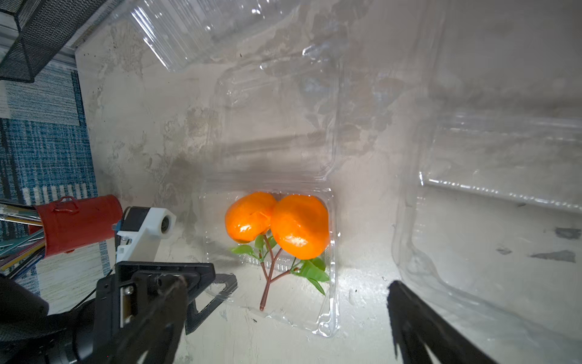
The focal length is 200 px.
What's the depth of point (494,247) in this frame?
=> 17.1 cm
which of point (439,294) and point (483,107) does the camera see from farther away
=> point (439,294)
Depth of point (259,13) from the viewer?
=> 25.2 cm
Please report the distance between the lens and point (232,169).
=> 29.6 cm
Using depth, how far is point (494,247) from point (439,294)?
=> 6.0 cm
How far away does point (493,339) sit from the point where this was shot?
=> 17.7 cm
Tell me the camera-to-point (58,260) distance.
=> 47.8 cm
